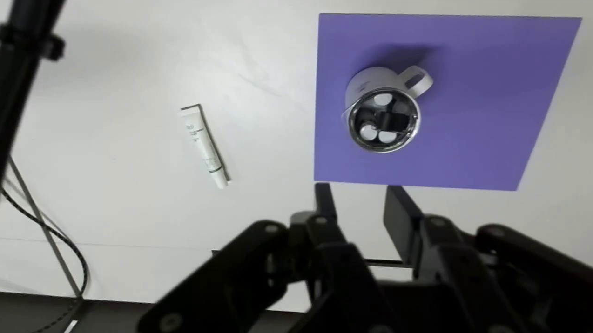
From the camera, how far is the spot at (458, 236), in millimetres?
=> 118
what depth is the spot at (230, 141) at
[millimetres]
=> 552
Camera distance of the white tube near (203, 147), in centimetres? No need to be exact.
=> 54
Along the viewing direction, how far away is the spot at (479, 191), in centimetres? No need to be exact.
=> 56
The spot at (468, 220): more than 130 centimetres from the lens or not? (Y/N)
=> N
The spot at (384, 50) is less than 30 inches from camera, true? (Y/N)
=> Y
